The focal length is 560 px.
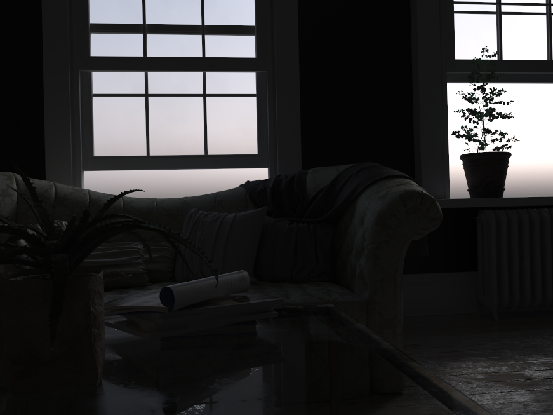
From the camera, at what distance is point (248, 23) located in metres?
4.22

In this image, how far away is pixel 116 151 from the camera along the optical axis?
4.14 meters

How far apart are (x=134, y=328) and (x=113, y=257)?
190 cm

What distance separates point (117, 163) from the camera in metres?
4.11

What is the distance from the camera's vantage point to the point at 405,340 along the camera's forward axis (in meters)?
3.63

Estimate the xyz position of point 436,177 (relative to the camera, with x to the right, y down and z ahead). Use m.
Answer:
(1.23, -0.23, 4.36)

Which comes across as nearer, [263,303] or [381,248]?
[263,303]

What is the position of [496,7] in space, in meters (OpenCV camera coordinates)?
(1.74, -1.59, 4.50)

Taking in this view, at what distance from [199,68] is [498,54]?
87.8 inches

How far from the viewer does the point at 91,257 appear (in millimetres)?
3025

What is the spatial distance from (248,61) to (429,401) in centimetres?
363

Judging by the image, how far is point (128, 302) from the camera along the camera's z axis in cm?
128

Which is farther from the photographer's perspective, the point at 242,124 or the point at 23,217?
the point at 242,124

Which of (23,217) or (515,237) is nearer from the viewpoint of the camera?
(23,217)

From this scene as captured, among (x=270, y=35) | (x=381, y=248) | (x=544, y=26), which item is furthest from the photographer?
(x=544, y=26)

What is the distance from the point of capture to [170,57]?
4.12 m

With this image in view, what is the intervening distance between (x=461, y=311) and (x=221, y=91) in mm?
2548

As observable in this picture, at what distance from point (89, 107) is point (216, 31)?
3.57 ft

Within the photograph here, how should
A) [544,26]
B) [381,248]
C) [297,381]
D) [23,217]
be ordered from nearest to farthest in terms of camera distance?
[297,381] < [381,248] < [23,217] < [544,26]

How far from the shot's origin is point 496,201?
14.0 ft

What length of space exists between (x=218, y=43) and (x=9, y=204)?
1891mm

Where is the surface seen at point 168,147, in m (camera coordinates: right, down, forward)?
(-0.81, -0.45, 4.19)

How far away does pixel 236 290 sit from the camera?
141 cm
